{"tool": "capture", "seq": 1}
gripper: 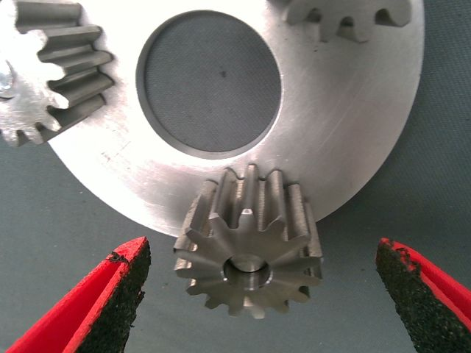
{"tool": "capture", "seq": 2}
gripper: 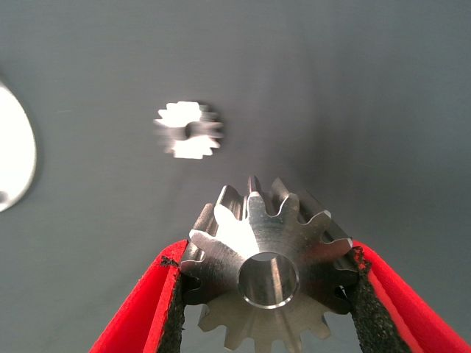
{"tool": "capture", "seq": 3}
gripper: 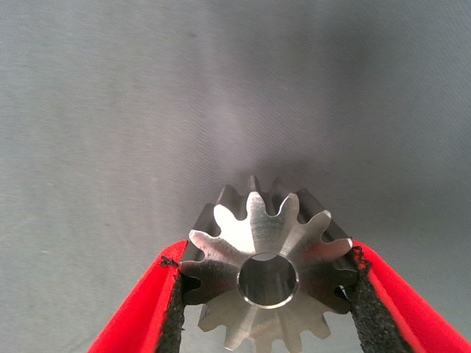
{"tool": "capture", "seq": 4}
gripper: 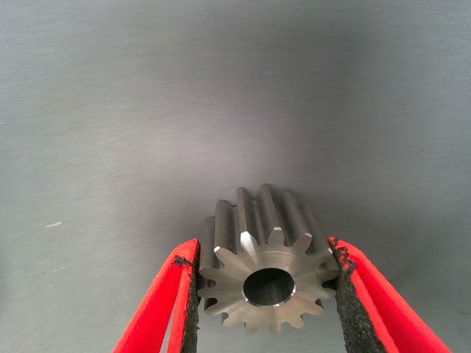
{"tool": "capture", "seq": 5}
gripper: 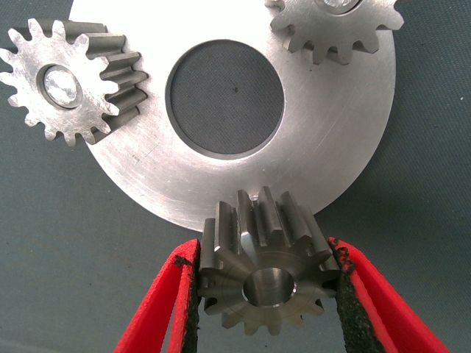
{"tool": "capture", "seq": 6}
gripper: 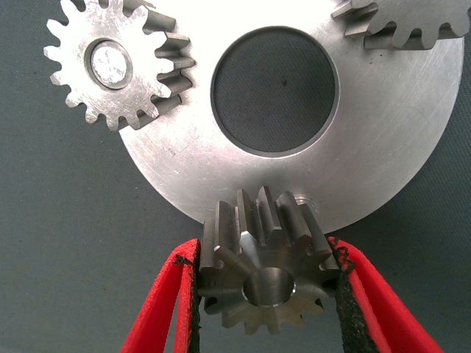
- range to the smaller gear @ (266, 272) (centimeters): 8.2
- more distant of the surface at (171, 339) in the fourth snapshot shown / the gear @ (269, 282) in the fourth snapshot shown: gear @ (269, 282) in the fourth snapshot shown
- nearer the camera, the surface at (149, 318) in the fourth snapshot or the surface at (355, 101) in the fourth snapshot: surface at (149, 318) in the fourth snapshot
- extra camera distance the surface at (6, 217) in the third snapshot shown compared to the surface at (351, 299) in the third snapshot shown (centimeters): 5.2
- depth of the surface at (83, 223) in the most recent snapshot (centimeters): 16.0
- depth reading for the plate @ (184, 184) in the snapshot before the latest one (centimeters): 14.4
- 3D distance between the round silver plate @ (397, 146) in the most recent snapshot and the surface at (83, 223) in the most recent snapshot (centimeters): 16.7
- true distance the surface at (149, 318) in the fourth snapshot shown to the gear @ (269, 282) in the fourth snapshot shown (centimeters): 3.8
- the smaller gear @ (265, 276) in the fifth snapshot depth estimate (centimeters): 8.5
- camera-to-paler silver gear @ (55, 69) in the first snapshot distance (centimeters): 7.4
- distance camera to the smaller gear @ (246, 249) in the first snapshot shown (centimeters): 9.0
